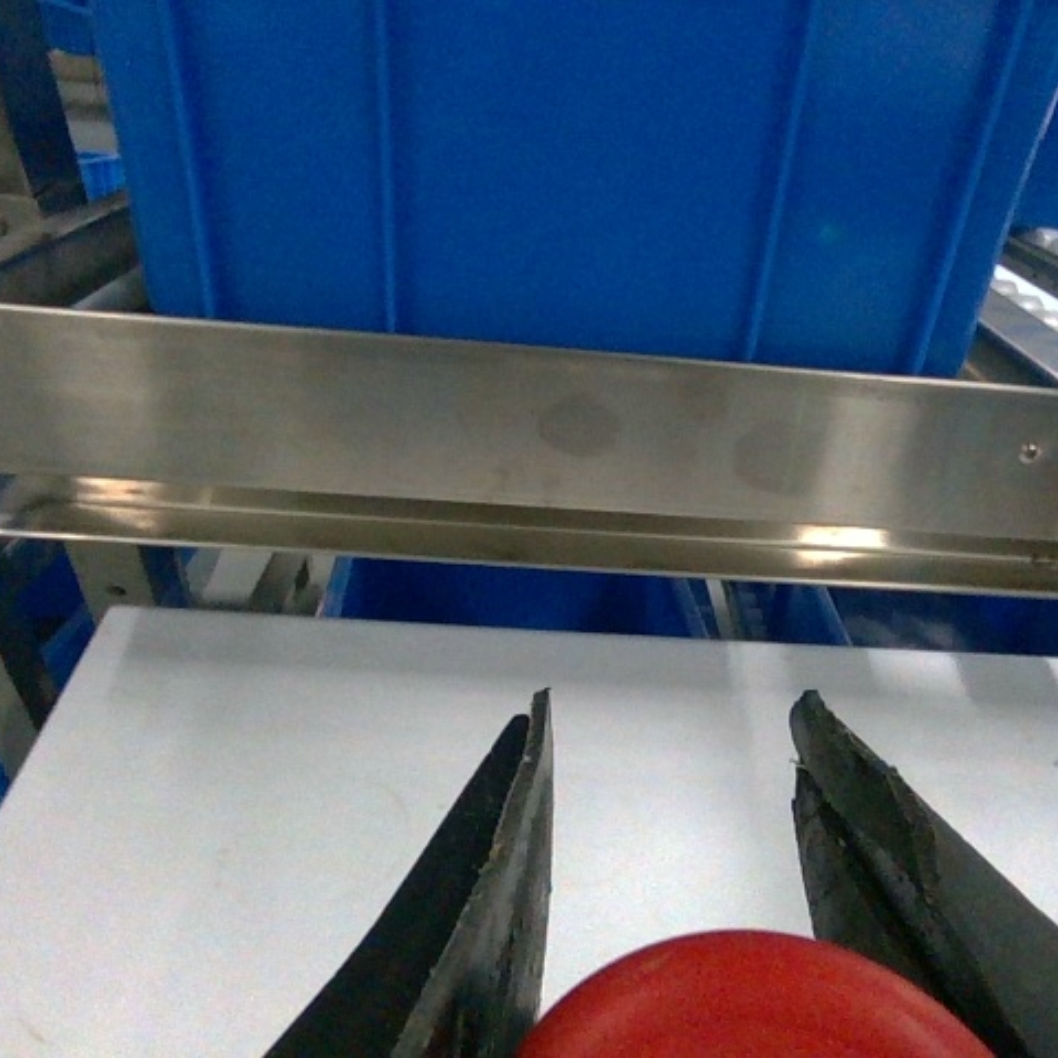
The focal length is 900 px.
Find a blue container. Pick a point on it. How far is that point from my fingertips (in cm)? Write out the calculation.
Where the fingertips would meet: pixel (668, 748), depth ≈ 10.0 cm
Blue container: pixel (774, 181), depth ≈ 31.0 cm
Ahead = object depth − fingertip depth = 31.0 − 10.0 = 21.0 cm
Right of the fingertips ≈ 5.5 cm
Down from the fingertips ≈ -15.0 cm
Distance = √(ahead² + right² + down²) = √(21.0² + 5.5² + (-15.0)²) = 26.4 cm
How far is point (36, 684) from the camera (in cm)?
56.9
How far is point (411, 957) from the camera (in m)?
0.065
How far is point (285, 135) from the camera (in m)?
0.298
